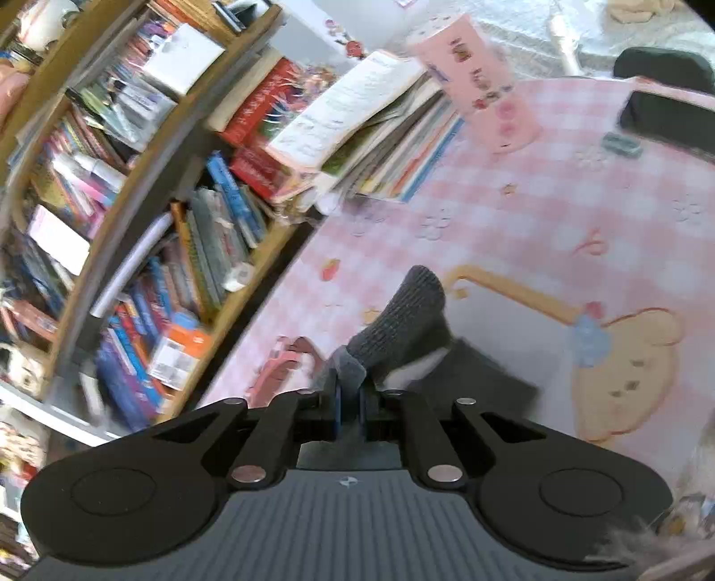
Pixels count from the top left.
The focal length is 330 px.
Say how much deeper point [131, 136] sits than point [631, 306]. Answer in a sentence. Seen from the camera, point [131, 136] lies further off than point [631, 306] by about 27.8cm.
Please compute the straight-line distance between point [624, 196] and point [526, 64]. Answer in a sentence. A straight line from point [624, 196] to point [526, 64] would be 24.5cm long.
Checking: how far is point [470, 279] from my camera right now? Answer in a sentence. The distance between the lens and point [470, 279] is 24.6cm.
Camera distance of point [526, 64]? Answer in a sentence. The camera's distance to point [526, 64] comes out to 28.7cm.
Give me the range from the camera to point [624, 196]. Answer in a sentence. Relative to the camera, point [624, 196] sits at a depth of 16.8cm.
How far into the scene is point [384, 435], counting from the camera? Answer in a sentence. From the viewpoint of this photo, point [384, 435] is 9.0cm away.
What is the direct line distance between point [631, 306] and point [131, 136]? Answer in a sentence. Point [631, 306] and point [131, 136] are 65.7cm apart.
